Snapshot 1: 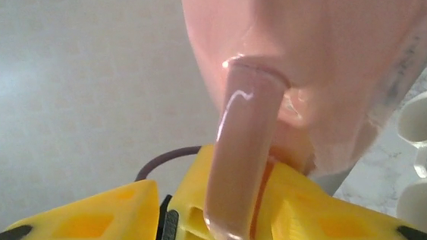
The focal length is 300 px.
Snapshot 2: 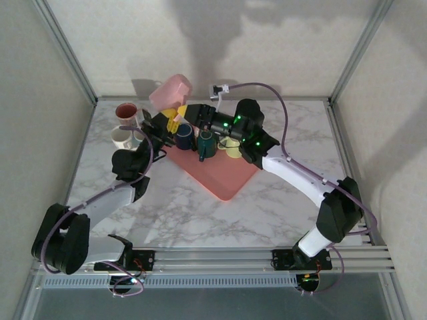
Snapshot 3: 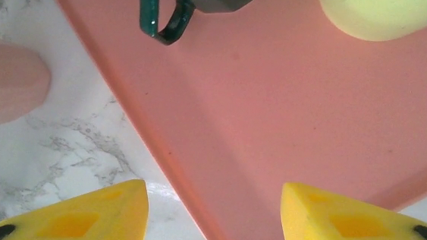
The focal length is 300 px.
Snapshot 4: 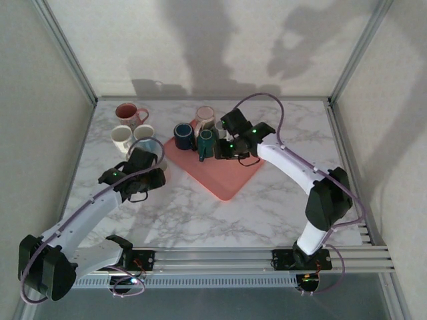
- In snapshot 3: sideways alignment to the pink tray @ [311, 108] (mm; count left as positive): -74
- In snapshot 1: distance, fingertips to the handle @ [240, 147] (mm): 28
